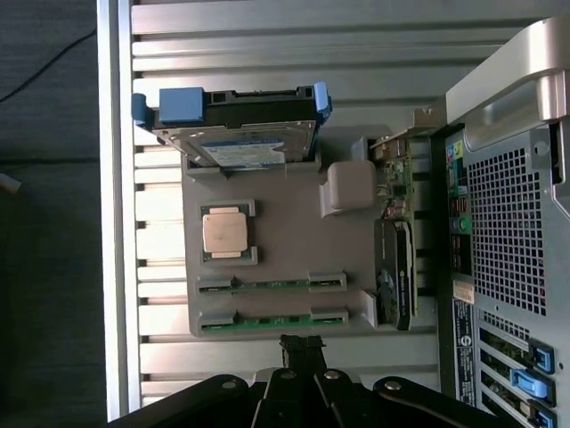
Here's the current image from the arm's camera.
- How wide is the square silver processor near (224, 229), for grasping purposes?
[A] 4.3cm [B] 2.0cm [C] 9.3cm [D] 0.9cm
- [A] 4.3cm
- Guess how far the square silver processor near (224, 229) is from the lens.
[A] 16.6cm [B] 34.4cm [C] 71.3cm
- [B] 34.4cm
